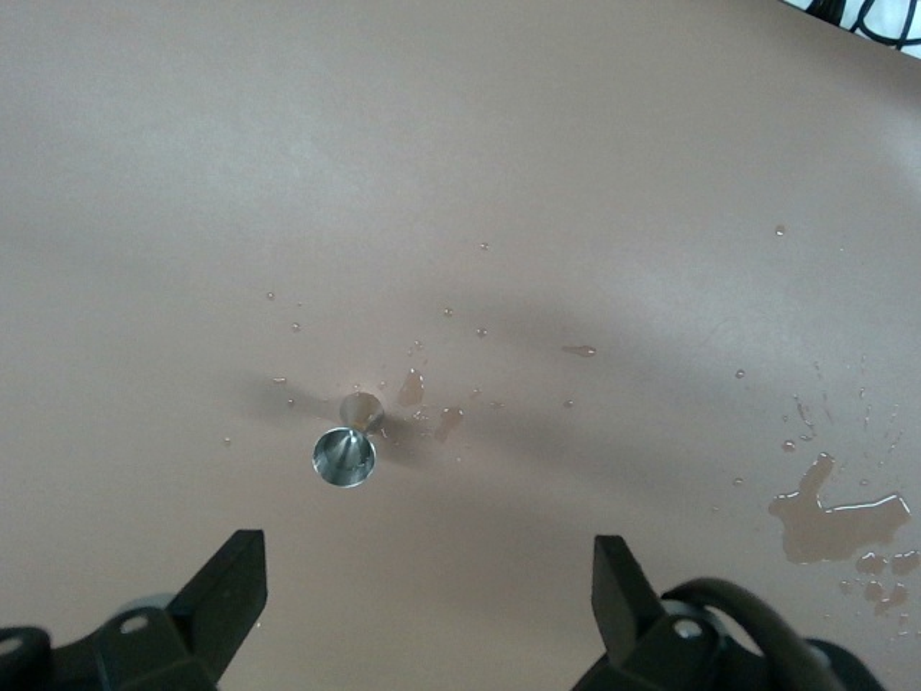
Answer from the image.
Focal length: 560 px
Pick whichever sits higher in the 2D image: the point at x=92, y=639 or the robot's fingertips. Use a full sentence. In the 2D image, the robot's fingertips appear higher than the point at x=92, y=639.
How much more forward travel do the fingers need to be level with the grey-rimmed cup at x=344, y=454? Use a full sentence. The fingertips would draw level with the grey-rimmed cup at x=344, y=454 after a forward move of 26.2 cm.
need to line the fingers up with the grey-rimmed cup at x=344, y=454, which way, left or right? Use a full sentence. The side of the gripper that the grey-rimmed cup at x=344, y=454 is on is the left.
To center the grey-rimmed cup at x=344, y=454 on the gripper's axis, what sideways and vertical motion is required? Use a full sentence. The alignment correction needed for the grey-rimmed cup at x=344, y=454 in the gripper's frame is 8.3 cm left and 4.0 cm down.
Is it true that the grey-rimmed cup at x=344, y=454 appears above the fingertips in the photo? Yes.
